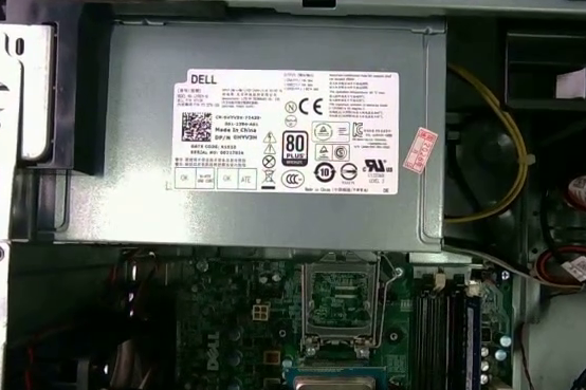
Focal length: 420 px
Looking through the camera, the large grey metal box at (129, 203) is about 6 in away.
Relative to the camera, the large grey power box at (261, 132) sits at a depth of 6 in.
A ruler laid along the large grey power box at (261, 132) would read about 5 in.
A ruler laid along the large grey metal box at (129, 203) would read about 5 in.
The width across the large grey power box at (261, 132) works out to 3 in.
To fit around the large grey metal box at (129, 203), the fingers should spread 3 in.
